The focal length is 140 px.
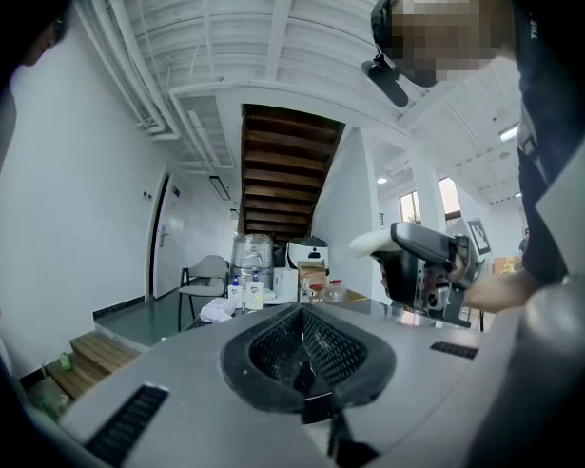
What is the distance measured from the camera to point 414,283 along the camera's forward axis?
0.566ft

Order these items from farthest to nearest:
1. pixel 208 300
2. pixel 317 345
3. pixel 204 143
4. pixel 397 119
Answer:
pixel 208 300, pixel 204 143, pixel 397 119, pixel 317 345

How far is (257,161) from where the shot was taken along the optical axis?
6.000ft

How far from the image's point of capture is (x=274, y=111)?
4.782 ft

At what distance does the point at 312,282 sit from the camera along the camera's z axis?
4.960 feet

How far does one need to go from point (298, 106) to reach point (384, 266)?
174.6 centimetres

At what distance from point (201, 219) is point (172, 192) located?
1361mm

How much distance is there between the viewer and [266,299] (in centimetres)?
130.5

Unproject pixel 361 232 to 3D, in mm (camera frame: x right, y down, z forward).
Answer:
(716, -15, 1390)

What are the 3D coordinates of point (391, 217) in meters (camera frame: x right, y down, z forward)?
(4.308, -0.735, 5.480)

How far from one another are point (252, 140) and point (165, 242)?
6.842 ft

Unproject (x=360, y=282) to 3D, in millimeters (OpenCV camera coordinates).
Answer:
(684, 500, 1330)

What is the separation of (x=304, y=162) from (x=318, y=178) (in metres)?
0.380

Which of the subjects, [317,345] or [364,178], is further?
[364,178]

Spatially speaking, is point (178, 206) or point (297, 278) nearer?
point (297, 278)

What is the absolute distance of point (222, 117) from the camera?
134.2 centimetres

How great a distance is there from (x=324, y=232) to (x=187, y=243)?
2.839 meters

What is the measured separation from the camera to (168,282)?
2.010m

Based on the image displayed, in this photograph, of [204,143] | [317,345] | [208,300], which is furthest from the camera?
[208,300]

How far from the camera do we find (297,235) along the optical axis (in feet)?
10.219

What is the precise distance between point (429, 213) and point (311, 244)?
1.548 m

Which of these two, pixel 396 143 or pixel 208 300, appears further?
pixel 208 300

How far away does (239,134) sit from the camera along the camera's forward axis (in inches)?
64.85
